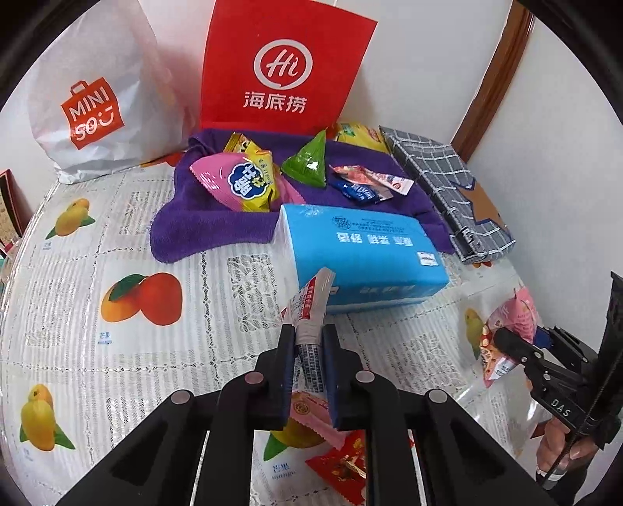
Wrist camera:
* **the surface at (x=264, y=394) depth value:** 6.9 centimetres
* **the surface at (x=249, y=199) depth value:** 21.1 centimetres
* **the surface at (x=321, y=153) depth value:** 29.6 centimetres
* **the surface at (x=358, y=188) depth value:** 30.6 centimetres
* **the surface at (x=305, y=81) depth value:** 27.1 centimetres
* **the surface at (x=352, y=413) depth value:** 6.3 centimetres
